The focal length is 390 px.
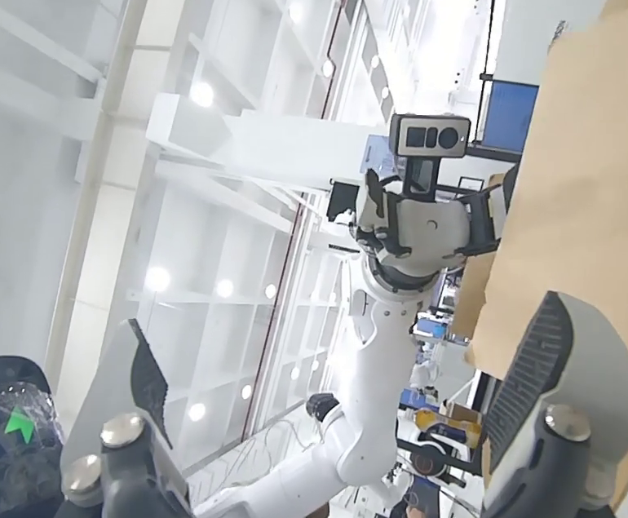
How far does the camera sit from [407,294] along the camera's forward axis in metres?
0.39

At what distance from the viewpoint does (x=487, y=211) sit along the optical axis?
316 mm

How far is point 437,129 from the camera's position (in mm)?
342

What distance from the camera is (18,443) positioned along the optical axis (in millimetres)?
492

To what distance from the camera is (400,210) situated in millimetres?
307

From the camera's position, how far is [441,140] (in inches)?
13.56

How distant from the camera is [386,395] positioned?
46.1 cm

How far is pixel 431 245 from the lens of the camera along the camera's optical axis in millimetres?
308

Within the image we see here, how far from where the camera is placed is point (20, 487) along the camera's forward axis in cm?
46.2

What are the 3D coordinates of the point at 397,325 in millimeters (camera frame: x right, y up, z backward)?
(89, -77, -425)
